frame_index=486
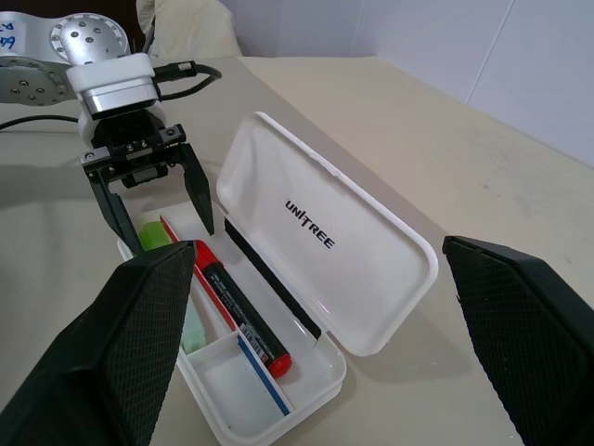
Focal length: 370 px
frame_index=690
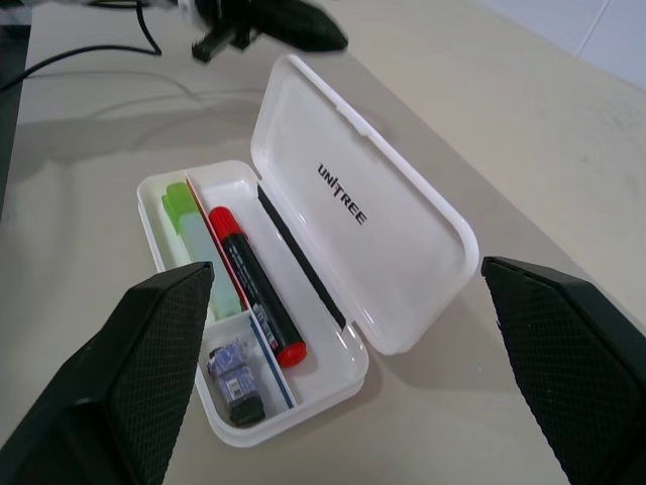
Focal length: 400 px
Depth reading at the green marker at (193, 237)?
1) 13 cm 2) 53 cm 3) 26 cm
3) 26 cm

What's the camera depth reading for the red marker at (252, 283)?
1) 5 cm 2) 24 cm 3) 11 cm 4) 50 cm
2) 24 cm

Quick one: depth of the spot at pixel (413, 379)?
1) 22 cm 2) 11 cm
1) 22 cm

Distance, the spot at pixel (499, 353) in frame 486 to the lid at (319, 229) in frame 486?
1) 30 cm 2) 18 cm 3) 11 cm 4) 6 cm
2) 18 cm

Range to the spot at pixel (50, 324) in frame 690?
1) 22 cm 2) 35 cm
1) 22 cm

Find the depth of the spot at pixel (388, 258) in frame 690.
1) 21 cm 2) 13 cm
1) 21 cm

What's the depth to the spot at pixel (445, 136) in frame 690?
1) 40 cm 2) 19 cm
1) 40 cm

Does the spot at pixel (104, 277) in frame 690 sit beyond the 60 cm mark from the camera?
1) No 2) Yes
1) No

